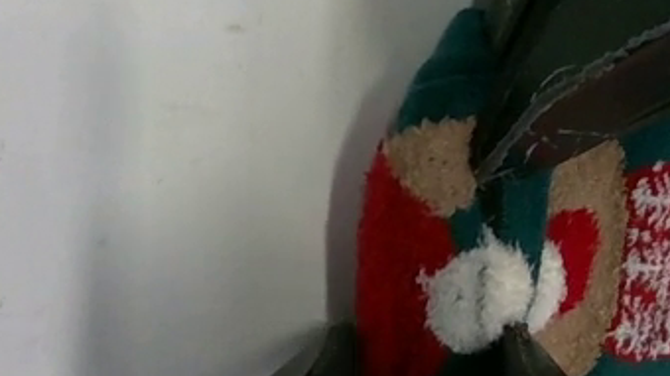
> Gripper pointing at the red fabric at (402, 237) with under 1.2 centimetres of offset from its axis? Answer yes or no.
no
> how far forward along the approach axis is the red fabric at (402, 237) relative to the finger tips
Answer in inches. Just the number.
0.2
